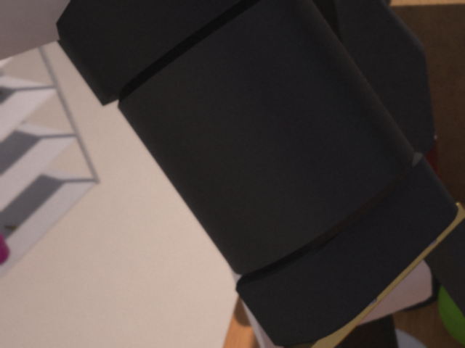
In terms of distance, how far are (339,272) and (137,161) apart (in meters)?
2.06

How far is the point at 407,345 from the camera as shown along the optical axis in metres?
0.74

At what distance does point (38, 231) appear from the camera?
7.196ft

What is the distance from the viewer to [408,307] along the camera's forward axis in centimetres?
81.6

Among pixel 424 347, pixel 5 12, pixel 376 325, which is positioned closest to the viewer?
pixel 5 12

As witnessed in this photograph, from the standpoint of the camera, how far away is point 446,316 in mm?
746

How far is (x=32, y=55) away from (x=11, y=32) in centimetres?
268.7

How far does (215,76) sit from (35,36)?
0.205ft

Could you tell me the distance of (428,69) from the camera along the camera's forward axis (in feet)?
2.69

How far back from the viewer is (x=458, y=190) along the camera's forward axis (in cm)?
89.7

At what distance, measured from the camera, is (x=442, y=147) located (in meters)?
0.87

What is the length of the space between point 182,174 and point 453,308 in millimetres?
484

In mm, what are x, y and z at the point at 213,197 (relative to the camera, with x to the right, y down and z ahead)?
(-6, 7, 299)

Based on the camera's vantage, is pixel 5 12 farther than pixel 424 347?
No

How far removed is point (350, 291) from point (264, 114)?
0.203 feet

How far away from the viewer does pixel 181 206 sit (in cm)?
215.3

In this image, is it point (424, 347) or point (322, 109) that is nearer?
point (322, 109)

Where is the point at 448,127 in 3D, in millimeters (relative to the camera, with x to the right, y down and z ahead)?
(195, -42, 853)

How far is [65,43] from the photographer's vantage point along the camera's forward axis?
1.003 feet

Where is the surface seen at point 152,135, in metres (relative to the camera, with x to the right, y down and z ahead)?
(-0.025, -0.012, 0.303)

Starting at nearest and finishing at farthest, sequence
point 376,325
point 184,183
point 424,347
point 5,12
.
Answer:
point 5,12, point 184,183, point 376,325, point 424,347

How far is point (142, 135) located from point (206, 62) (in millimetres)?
39
